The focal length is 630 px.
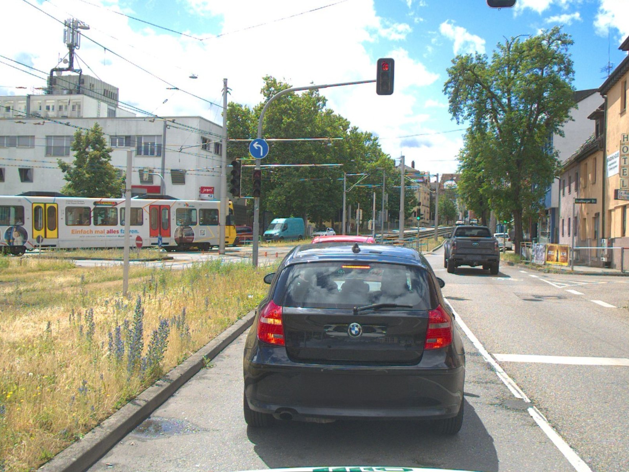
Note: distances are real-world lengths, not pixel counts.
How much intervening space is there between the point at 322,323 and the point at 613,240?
1137 inches

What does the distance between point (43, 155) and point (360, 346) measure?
76200mm

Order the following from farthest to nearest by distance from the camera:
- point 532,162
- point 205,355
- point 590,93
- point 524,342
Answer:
point 590,93
point 532,162
point 524,342
point 205,355

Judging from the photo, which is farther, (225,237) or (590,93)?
(590,93)

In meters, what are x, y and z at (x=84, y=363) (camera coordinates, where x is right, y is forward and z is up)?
(-2.33, 6.49, -1.23)

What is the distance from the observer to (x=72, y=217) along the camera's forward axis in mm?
39825

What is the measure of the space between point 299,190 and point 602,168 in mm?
42416

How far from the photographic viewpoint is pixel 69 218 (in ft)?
130

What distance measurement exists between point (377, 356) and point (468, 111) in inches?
1477

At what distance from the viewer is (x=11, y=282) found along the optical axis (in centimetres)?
1831

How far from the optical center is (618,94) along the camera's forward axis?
29.1 m

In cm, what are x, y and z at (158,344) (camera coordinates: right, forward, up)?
(-181, 741, -120)

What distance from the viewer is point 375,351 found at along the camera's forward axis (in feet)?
14.3

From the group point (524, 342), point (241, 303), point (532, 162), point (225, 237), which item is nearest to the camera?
point (524, 342)

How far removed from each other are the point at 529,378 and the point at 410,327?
3.17m

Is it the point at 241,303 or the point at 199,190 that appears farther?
the point at 199,190

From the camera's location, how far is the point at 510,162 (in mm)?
36121

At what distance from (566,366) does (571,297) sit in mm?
9060

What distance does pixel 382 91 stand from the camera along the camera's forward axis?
1857 centimetres

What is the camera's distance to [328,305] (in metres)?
4.54

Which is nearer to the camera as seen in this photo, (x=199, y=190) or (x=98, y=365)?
(x=98, y=365)

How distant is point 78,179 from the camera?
62.7 metres

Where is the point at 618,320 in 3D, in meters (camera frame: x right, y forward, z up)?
(5.64, 11.65, -1.49)
